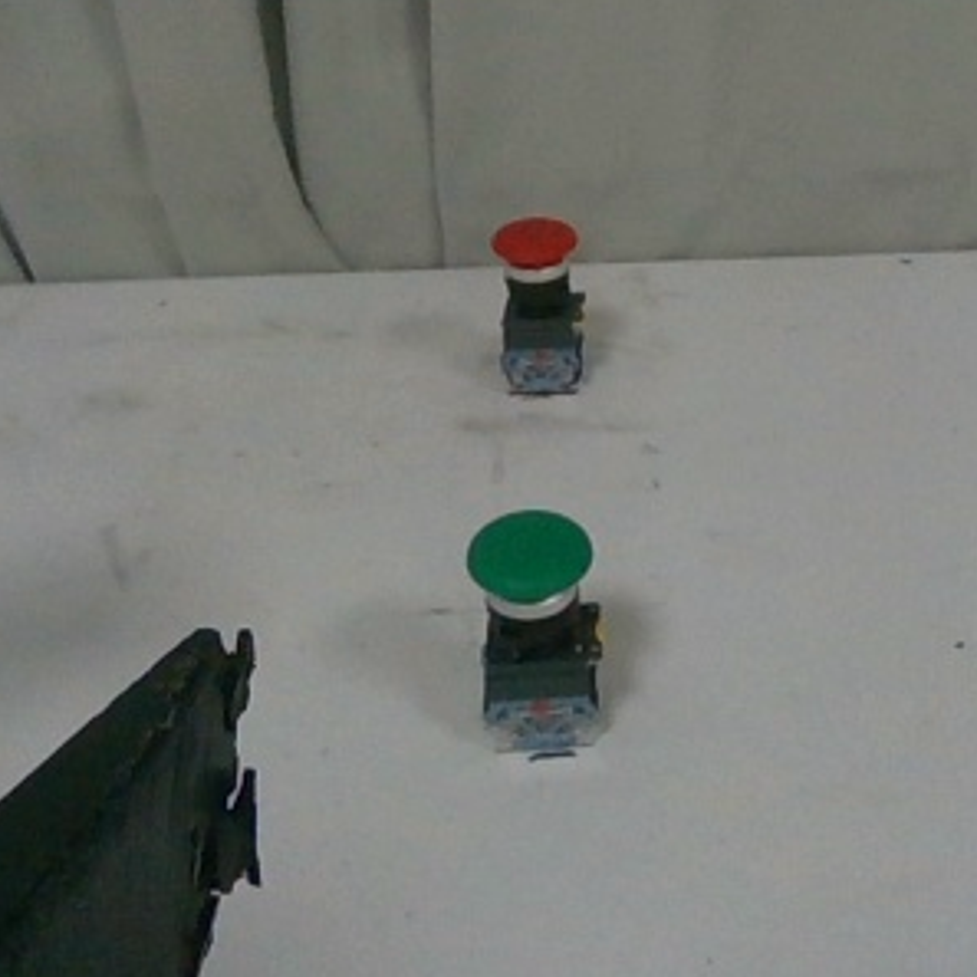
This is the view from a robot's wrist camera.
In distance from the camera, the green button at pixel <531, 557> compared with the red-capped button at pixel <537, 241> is closer.
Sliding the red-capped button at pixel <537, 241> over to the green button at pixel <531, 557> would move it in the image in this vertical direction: down.
